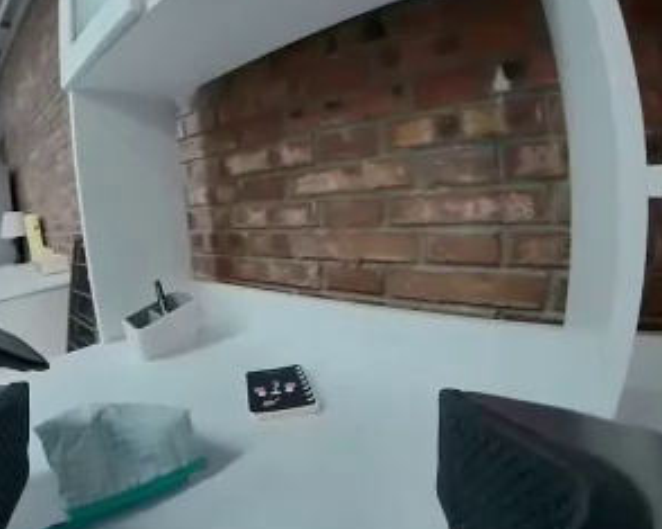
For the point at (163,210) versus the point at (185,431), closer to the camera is the point at (185,431).
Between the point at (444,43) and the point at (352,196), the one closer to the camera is the point at (444,43).
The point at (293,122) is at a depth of 59.8 centimeters.
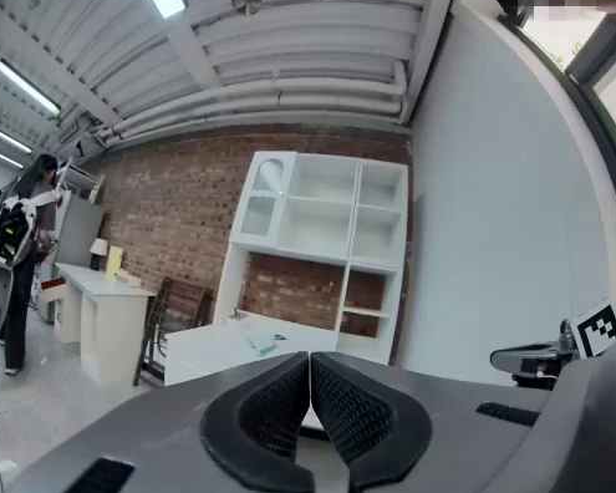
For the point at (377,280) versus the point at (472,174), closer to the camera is the point at (472,174).
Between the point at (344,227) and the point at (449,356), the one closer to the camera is the point at (449,356).
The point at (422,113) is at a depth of 128.1 centimeters.
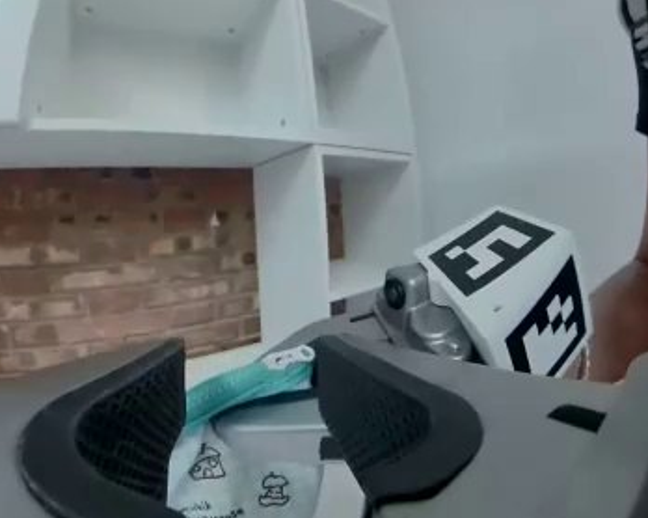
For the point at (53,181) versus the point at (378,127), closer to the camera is the point at (53,181).
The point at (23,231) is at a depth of 36.3 centimeters.
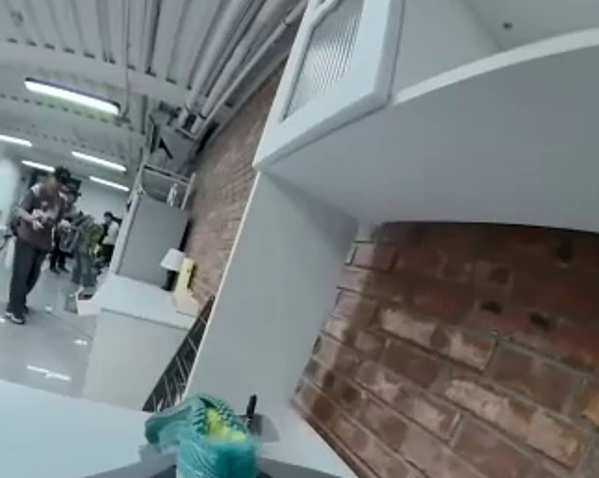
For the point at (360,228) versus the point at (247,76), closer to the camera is the point at (360,228).
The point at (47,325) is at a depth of 193.0 centimeters.
